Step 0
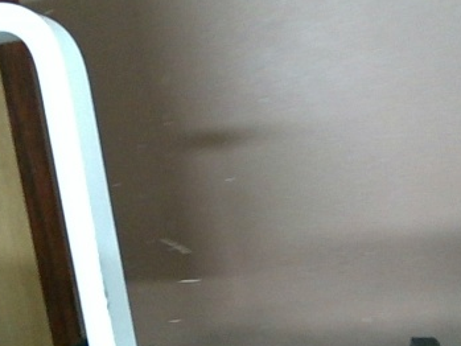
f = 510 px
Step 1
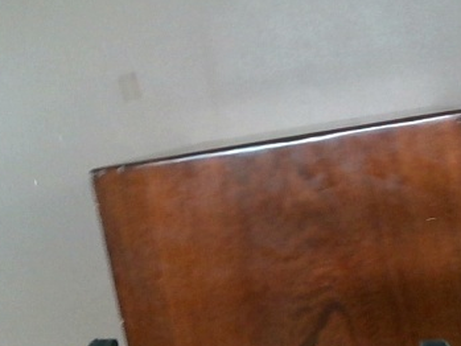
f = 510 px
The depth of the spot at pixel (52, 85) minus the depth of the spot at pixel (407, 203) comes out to 29.2 cm.
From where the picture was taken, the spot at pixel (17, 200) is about 64.1 cm away.
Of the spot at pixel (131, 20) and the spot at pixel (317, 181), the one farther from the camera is the spot at pixel (131, 20).
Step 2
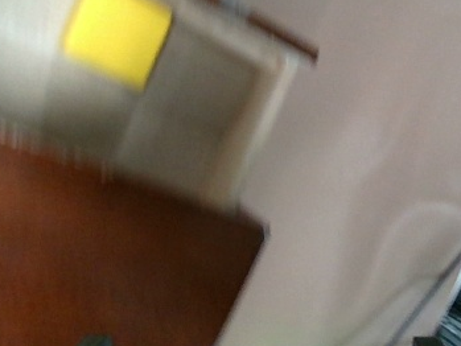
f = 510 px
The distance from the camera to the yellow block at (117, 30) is 31.2 cm.
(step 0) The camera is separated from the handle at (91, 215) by 13.1 cm.
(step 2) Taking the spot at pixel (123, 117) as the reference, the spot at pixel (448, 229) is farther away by 30.9 cm.
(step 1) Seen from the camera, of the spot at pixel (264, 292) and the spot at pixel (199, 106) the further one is the spot at pixel (199, 106).
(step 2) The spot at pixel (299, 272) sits 61.6 cm from the camera.
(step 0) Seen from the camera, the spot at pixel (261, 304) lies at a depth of 28.3 cm.
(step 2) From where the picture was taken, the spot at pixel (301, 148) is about 57.3 cm away.
